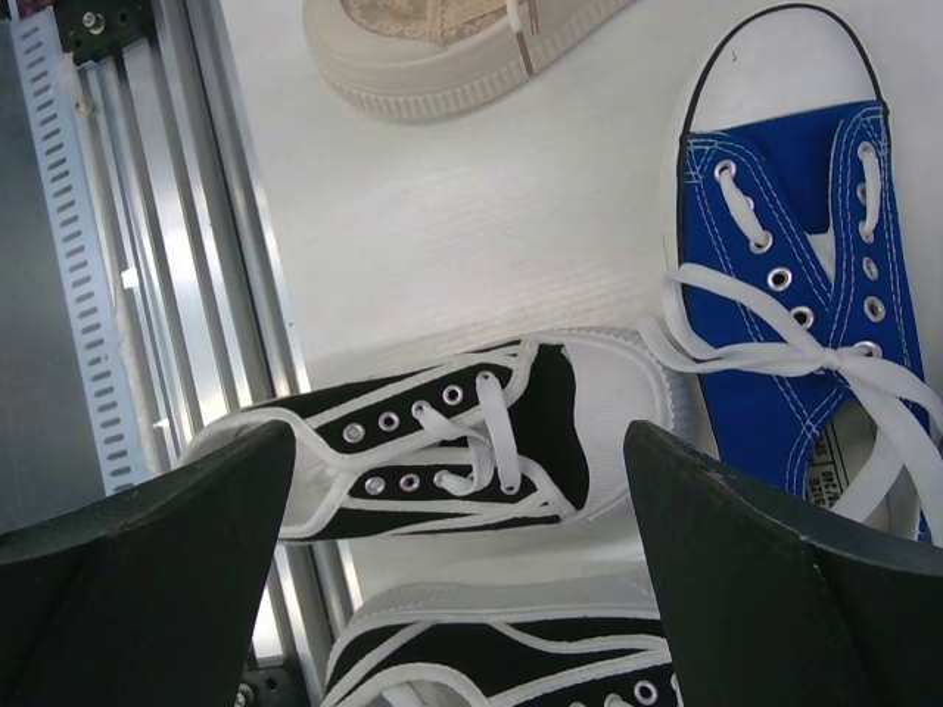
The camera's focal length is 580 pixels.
Q: As a shutter curtain closes across the frame starting from the left, which is hidden last, the blue sneaker at [787, 295] or the beige sneaker at [407, 59]?
A: the blue sneaker
Q: To tow the blue sneaker at [787, 295] over to the beige sneaker at [407, 59], which way should the robot drag it, right or left?
A: left
